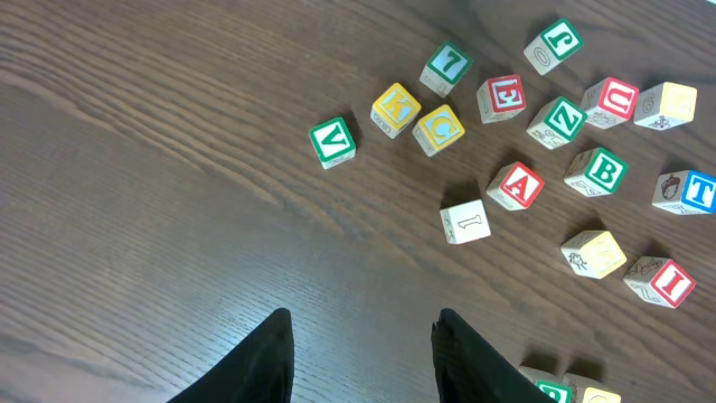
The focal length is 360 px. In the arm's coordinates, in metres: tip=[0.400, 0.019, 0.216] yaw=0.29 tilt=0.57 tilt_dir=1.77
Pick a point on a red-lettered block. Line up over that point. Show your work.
Red-lettered block: pixel (516, 186)
Where the gripper would land: (342, 268)
Error right in the image: about 0.141 m
Error up in the image: about 0.070 m
Image right, in the arm's axes = (cos(yaw), sin(yaw)) = (cos(0.29), sin(0.29)) = (0.958, 0.286)
Image up, in the arm's axes = (-sin(yaw), cos(yaw)) = (-0.286, 0.958)
Move = error right * image right + error up * image up = 0.141 * (0.958, 0.286) + 0.070 * (-0.286, 0.958) = (0.115, 0.107) m
Goal = tip + move = (0.400, 0.019) + (0.115, 0.107) = (0.515, 0.126) m
Length of the move = sqrt(0.115^2 + 0.107^2) = 0.157 m
Lined up to begin with (within 0.02 m)? 0.157 >= 0.02, so no
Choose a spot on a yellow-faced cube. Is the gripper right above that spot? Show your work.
Yellow-faced cube: pixel (396, 106)
Where the gripper would land: (342, 268)
Error right in the image: about 0.041 m
Error up in the image: about 0.134 m
Image right, in the arm's axes = (cos(yaw), sin(yaw)) = (cos(0.29), sin(0.29)) = (0.958, 0.286)
Image up, in the arm's axes = (-sin(yaw), cos(yaw)) = (-0.286, 0.958)
Move = error right * image right + error up * image up = 0.041 * (0.958, 0.286) + 0.134 * (-0.286, 0.958) = (0.001, 0.140) m
Goal = tip + move = (0.400, 0.019) + (0.001, 0.140) = (0.401, 0.159) m
Length of the move = sqrt(0.001^2 + 0.140^2) = 0.140 m
Lined up (within 0.02 m)? 0.140 >= 0.02, so no
